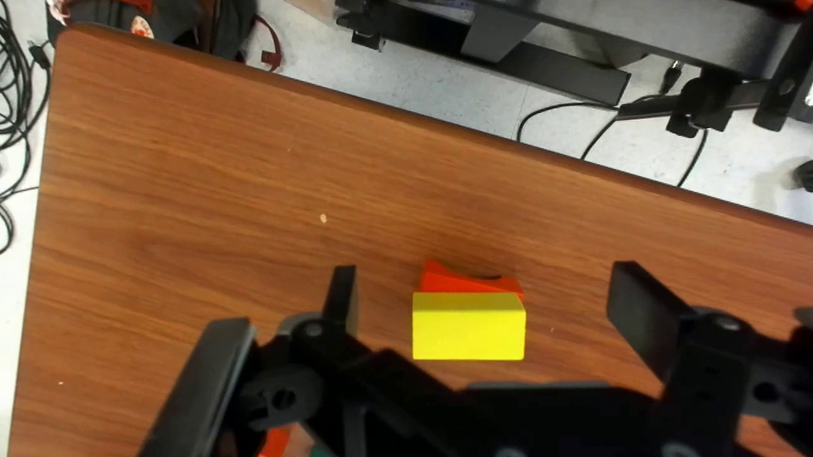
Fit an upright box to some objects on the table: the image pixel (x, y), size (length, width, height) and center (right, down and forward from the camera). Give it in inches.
1. red block: [435, 277], [2.4, 0.6, 1.1], [1.6, 1.3, 11.2] in

